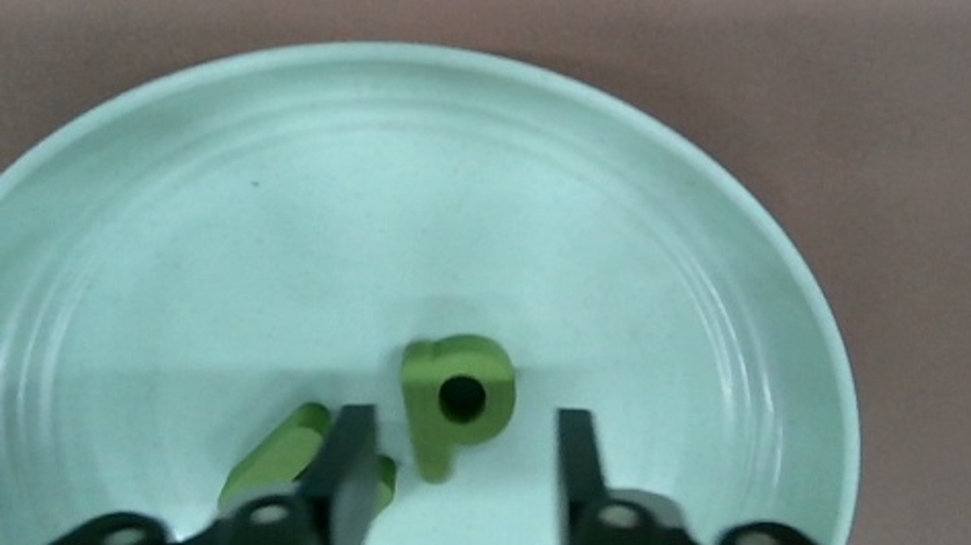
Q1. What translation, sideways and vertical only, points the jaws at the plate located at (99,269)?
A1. left 0.074 m / up 0.043 m

